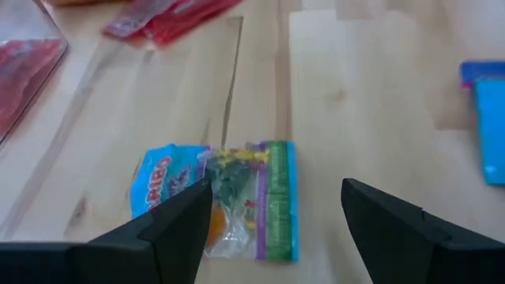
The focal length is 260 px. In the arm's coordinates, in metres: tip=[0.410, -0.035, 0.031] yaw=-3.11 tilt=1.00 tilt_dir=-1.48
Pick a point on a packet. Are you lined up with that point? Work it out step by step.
Packet: at (237, 198)
Going straight down, the gripper lands at: (279, 213)
Offset right in the picture ~ -0.023 m
Offset up in the picture ~ 0.011 m
Picture right, in the arm's axes = (cos(yaw), sin(yaw)) = (cos(-3.11), sin(-3.11)) = (-1.000, -0.032)
Picture up, in the arm's axes = (-sin(yaw), cos(yaw)) = (0.032, -1.000)
Move = offset right * picture right + offset up * picture up = -0.023 * (-1.000, -0.032) + 0.011 * (0.032, -1.000) = (0.023, -0.010) m
Goal = tip + move = (0.410, -0.035) + (0.023, -0.010) = (0.433, -0.045) m
Distance to move = sqrt(0.023**2 + (-0.010)**2) = 0.025 m
Lined up (within 0.02 m)? 0.025 >= 0.02, so no
